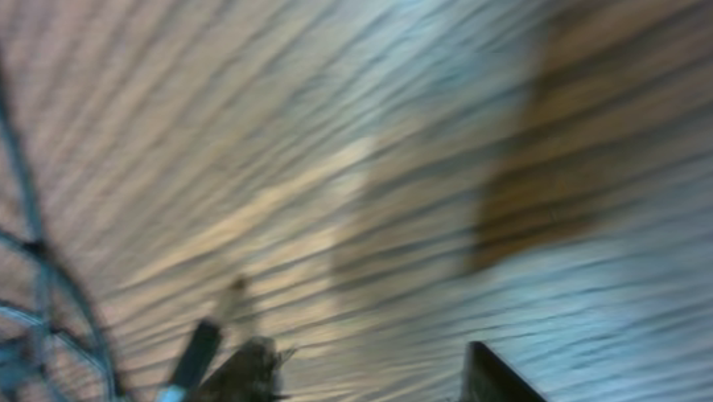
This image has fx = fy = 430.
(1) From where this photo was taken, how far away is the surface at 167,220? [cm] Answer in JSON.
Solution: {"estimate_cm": 14.4}
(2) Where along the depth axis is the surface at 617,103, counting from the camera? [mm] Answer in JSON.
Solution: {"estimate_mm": 83}
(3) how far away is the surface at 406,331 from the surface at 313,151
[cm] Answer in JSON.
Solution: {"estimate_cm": 5.9}
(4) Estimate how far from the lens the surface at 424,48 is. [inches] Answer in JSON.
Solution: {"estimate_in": 3.7}
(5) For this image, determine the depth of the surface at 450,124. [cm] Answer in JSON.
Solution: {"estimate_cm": 9.7}
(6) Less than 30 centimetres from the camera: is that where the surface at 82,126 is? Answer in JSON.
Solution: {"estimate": true}
